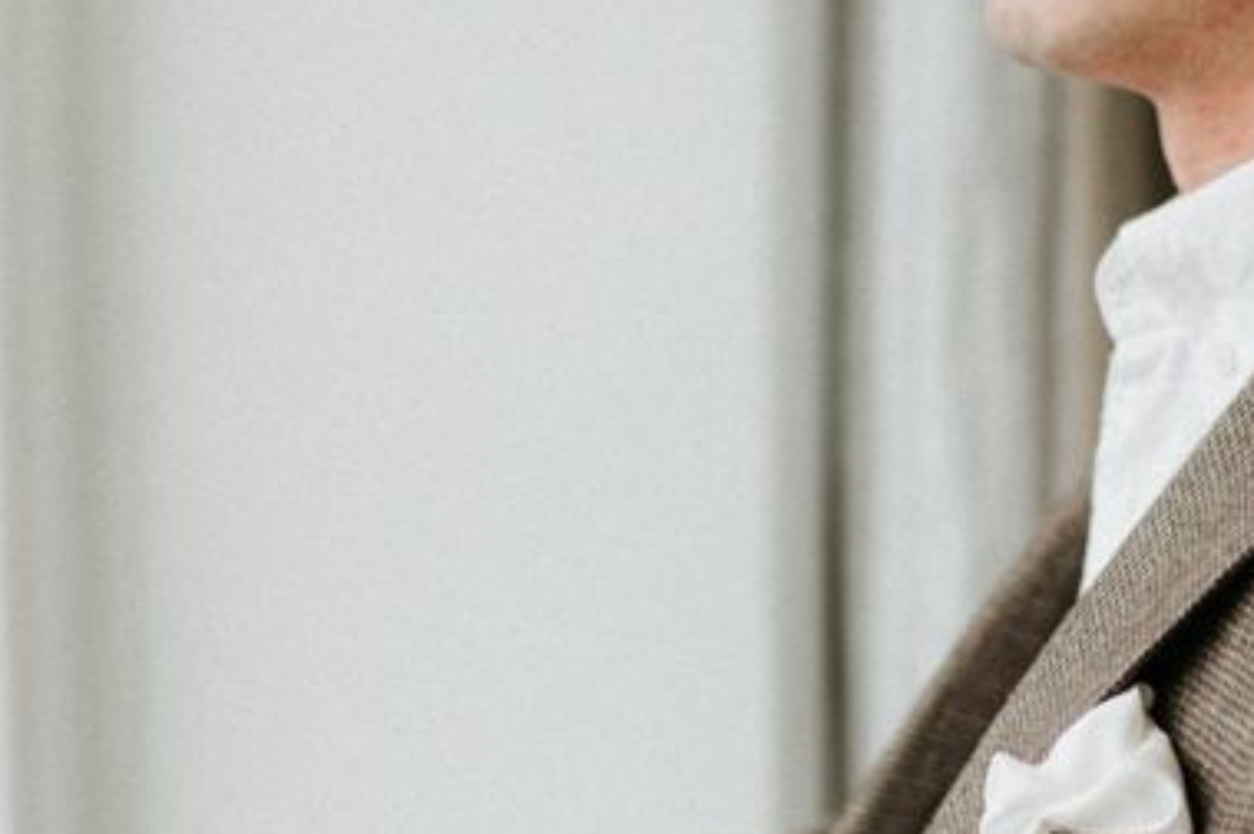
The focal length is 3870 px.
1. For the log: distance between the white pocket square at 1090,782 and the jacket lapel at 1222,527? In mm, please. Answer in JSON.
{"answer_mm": 83}
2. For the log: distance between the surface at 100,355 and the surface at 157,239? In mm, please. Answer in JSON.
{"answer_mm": 54}
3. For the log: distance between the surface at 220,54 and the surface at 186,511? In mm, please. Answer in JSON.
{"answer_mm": 186}
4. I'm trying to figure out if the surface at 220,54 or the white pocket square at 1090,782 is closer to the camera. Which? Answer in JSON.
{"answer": "white pocket square at 1090,782"}
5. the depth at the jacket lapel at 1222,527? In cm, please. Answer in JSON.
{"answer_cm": 109.2}
